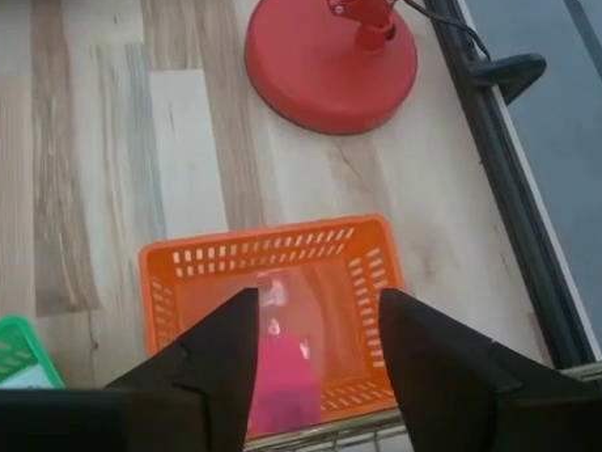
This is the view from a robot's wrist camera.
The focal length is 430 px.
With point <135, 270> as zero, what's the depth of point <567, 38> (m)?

~1.472 m

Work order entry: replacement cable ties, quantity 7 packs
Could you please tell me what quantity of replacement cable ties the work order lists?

The work order lists 7 packs of replacement cable ties.

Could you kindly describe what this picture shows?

A dark two-fingered gripper is held over an orange plastic basket with a bright pink item inside, with a round red base and part of a green container nearby on a wood-patterned surface.

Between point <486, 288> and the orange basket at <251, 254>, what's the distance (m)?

~0.188 m

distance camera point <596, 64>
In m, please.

~1.742 m

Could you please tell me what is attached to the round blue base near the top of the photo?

The round base is actually red, and a red stem-like part and a dark cable can be seen by it.

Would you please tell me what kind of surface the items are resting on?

A light wood-patterned surface

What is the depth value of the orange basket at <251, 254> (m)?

~0.277 m

